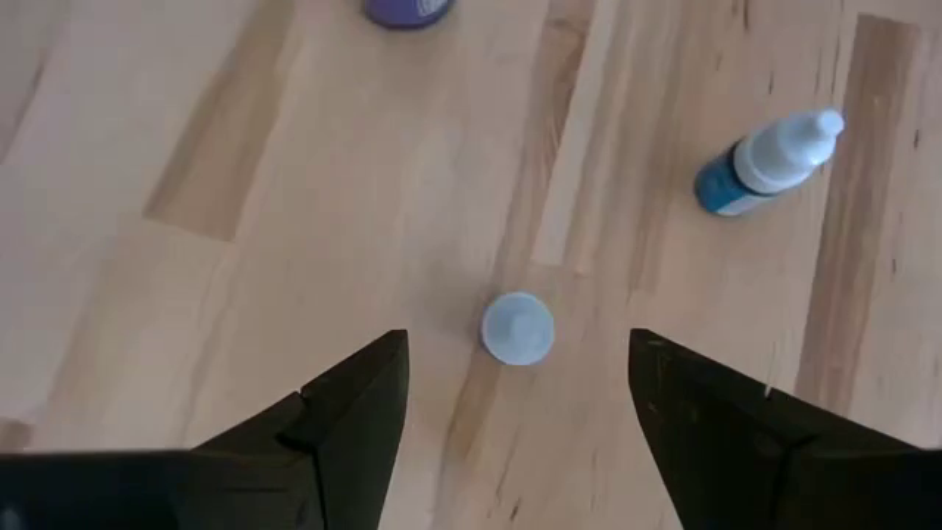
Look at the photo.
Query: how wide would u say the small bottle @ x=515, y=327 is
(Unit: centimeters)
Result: 1.8 cm
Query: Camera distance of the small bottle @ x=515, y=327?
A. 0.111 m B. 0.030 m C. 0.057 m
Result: A
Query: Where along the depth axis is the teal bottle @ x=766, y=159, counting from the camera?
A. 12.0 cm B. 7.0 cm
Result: A
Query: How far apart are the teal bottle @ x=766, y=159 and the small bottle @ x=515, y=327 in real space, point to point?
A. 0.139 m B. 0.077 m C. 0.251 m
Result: B
